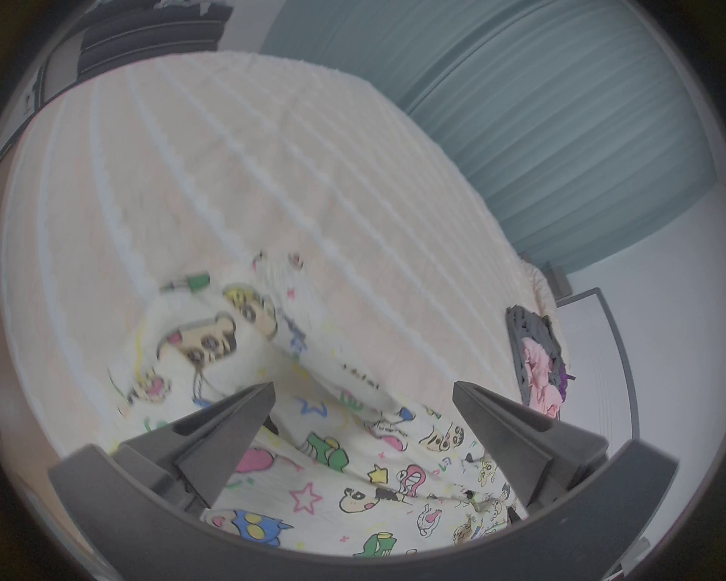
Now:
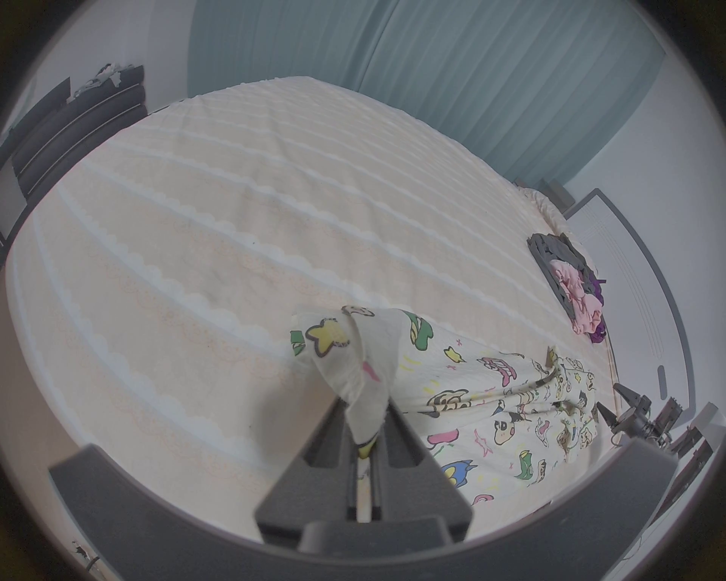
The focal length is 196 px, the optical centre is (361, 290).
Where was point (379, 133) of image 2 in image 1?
[397, 150]
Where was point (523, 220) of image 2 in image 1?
[512, 289]
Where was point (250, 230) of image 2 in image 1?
[194, 172]
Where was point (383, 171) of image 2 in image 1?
[373, 178]
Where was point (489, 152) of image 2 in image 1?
[505, 217]
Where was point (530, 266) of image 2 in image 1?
[498, 335]
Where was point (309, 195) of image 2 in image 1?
[274, 164]
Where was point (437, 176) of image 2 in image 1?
[434, 209]
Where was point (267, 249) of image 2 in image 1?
[195, 194]
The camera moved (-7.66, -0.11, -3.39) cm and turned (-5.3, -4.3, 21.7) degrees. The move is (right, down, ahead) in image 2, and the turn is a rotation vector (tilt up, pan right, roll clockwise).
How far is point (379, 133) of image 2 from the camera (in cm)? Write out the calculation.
Same point in image 1: (397, 150)
Lens distortion: too large to triangulate
Depth ≈ 45.3 cm
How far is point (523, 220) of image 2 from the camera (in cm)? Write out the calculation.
Same point in image 1: (512, 289)
Lens distortion: too large to triangulate
Depth ≈ 59.5 cm
